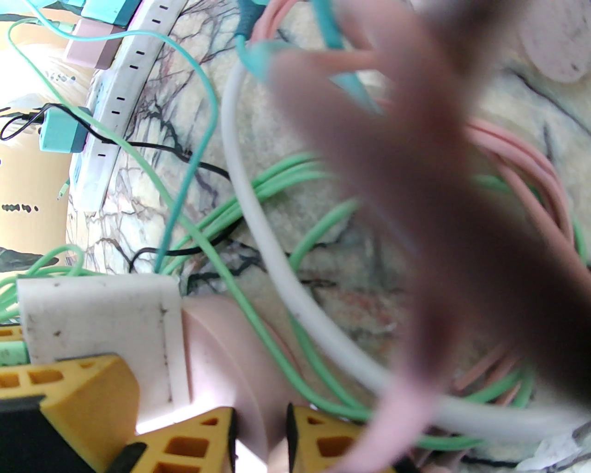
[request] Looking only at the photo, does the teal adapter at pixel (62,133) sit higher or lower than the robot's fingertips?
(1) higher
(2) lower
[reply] (1)
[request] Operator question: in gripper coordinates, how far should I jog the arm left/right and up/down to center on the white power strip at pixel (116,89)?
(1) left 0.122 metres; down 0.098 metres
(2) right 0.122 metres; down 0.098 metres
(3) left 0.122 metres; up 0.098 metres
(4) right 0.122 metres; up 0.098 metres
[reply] (3)
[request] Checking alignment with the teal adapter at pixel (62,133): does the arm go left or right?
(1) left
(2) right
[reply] (1)
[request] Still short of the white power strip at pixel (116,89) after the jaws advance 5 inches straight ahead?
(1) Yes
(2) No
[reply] (1)
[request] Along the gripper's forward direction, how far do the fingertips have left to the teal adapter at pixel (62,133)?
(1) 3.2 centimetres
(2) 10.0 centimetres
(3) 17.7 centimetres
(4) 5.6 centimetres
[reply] (3)
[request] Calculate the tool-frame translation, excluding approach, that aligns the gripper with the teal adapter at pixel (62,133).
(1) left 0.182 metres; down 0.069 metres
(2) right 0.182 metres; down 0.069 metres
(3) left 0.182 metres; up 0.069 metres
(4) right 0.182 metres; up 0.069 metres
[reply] (3)
